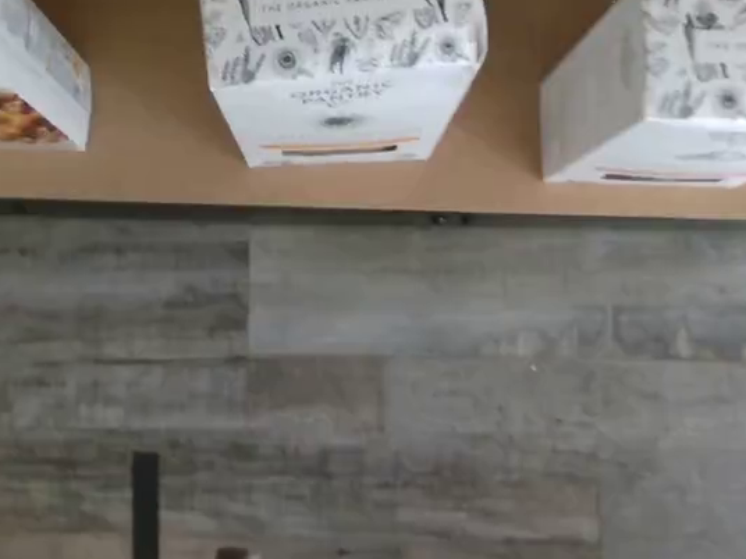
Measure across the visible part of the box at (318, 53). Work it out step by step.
Real size ≈ 12.2 cm
Opposite edges: (208, 59), (486, 45)
Size in pixels = sqrt((486 - 208)^2 + (59 - 45)^2) = 278 px
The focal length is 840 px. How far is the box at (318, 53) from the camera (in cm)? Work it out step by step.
Depth = focal length * real size / size in pixels = 840 * 12.2 / 278 = 36.9 cm
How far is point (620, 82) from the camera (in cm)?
39.7
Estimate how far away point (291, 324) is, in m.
0.609
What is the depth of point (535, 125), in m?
0.549
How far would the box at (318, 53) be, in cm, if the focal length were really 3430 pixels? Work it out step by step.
Depth = focal length * real size / size in pixels = 3430 * 12.2 / 278 = 150.5 cm
